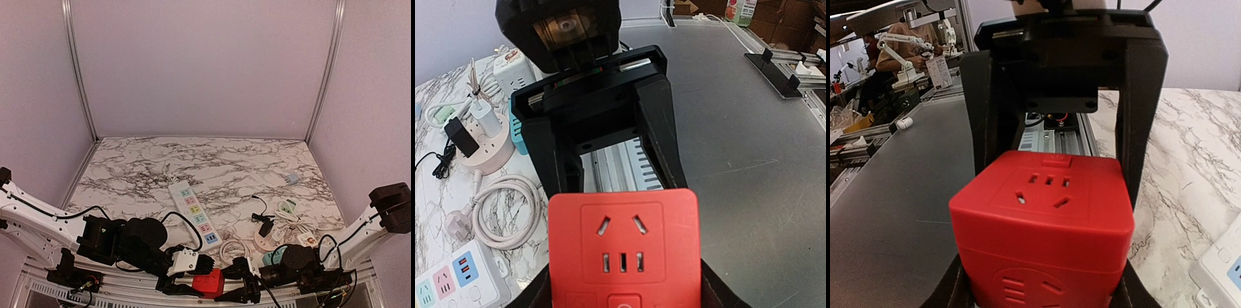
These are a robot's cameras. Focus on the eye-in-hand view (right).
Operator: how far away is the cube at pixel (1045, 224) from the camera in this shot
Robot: I'd say 5.9 cm.
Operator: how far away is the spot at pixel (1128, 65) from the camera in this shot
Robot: I'd say 8.4 cm.
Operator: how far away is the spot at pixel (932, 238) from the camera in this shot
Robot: I'd say 25.1 cm.
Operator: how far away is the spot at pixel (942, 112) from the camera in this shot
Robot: I'd say 61.4 cm.
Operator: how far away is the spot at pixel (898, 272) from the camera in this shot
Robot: I'd say 20.9 cm.
